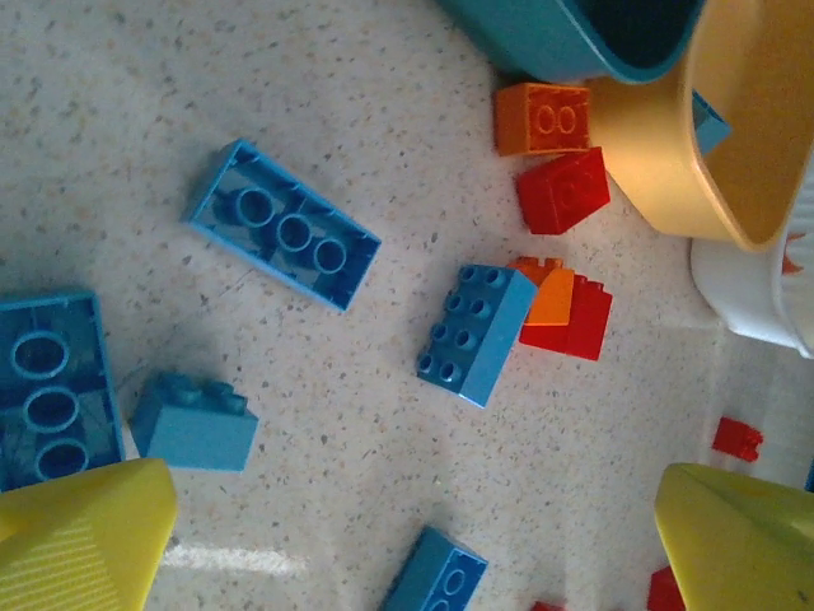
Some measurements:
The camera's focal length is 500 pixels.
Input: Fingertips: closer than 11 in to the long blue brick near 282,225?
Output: Yes.
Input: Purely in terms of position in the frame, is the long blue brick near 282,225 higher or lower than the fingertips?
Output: Higher.
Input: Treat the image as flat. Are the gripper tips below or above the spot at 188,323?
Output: Below.
